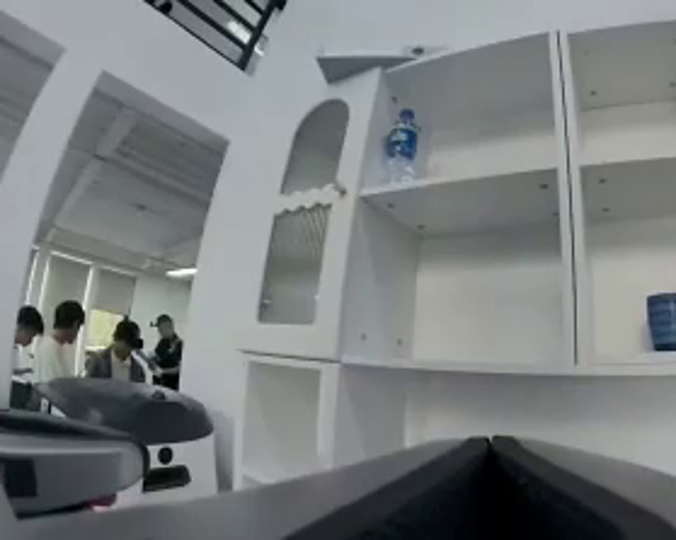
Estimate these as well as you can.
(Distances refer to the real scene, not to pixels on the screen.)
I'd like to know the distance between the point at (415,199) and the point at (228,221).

1.31m.

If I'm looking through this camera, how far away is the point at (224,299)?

1.67m.

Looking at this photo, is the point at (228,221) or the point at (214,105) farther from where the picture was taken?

The point at (214,105).

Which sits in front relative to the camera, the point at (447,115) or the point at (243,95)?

The point at (447,115).

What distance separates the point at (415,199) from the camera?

0.70m.

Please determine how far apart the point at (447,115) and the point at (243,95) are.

1.80m.

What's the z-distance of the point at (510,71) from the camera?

0.67m.

